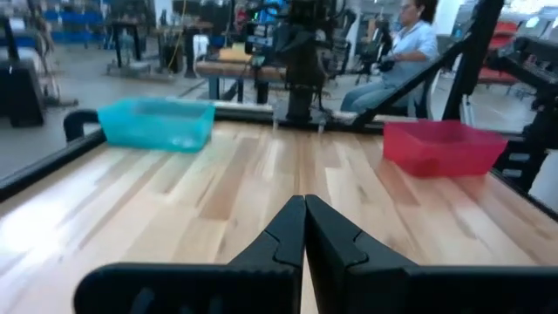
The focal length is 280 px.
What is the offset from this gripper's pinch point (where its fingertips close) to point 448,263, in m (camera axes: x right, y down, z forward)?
(0.173, 0.095, 0.196)

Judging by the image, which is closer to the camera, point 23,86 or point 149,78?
point 23,86

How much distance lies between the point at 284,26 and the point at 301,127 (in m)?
0.263

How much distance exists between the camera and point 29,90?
8.701ft

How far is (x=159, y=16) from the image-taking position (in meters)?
4.532

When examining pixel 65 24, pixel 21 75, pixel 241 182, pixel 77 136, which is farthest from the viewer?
pixel 65 24

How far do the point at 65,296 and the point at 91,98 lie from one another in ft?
12.642

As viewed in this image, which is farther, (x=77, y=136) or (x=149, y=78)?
(x=149, y=78)

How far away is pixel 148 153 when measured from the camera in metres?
0.498

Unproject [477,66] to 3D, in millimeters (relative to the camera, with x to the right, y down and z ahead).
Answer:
(427, -202, 608)

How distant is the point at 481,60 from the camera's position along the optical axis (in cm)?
60.2

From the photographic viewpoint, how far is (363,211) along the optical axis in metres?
0.385

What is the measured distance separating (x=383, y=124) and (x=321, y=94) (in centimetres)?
17.6

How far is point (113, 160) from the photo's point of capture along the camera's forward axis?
0.467 metres

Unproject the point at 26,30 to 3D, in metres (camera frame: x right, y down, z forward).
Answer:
(-3.200, -1.629, 3.524)

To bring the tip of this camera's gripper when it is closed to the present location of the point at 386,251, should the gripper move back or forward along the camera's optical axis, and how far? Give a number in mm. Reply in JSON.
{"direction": "back", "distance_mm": 46}

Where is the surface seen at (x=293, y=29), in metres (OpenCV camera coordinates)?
(0.020, -0.213, 0.460)

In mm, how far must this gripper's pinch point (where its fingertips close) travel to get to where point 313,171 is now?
378

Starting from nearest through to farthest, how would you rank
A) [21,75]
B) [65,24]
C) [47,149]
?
[47,149] → [21,75] → [65,24]

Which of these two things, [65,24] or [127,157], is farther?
[65,24]

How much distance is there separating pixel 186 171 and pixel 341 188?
0.247m

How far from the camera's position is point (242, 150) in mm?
545

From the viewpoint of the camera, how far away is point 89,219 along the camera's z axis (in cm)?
32.8

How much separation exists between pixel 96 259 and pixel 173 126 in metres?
0.270

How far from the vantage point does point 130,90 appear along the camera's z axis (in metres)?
3.856

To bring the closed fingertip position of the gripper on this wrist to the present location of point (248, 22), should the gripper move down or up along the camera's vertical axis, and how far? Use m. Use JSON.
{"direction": "up", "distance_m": 0.256}

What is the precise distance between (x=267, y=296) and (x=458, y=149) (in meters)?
0.531
